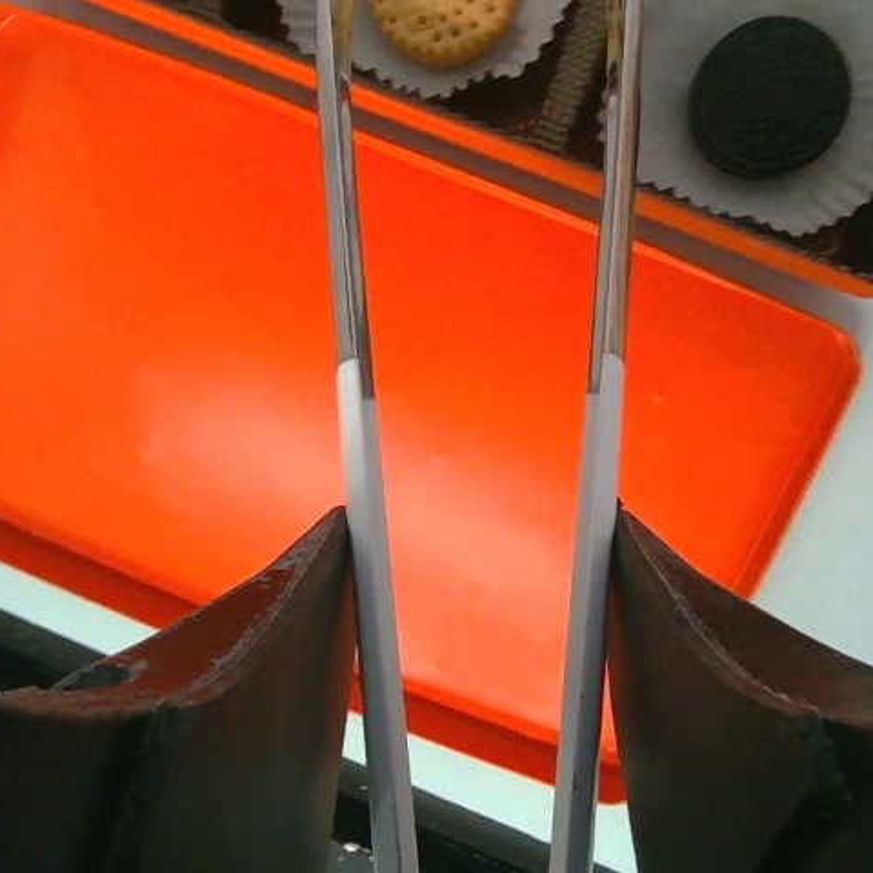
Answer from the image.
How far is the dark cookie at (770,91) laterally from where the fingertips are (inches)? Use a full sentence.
Taken left-right from the claw, the dark cookie at (770,91) is located 3.4 inches right.
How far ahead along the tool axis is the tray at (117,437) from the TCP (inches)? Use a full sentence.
Depth-wise, along the approach, the tray at (117,437) lies in front of the fingers by 4.4 inches.
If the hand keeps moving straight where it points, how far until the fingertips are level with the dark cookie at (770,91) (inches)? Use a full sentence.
To be level with the dark cookie at (770,91), the gripper must still advance 5.7 inches.
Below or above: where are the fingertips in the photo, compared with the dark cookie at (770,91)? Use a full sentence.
The fingertips appear below the dark cookie at (770,91) in the photo.
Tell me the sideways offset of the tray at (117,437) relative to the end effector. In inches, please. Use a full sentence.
The left/right displacement of the tray at (117,437) relative to the tool tip is 5.7 inches left.
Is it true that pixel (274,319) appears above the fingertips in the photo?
Yes.
